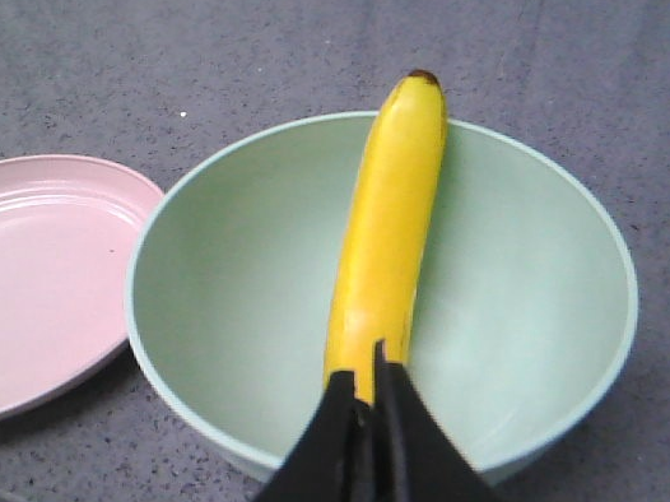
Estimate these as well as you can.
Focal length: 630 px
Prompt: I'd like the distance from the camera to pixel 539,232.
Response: 297 mm or so.

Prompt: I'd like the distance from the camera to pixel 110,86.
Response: Around 523 mm.

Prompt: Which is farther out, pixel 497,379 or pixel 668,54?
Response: Pixel 668,54.

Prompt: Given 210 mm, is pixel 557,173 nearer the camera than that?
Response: no

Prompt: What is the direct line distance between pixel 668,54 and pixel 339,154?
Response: About 378 mm.

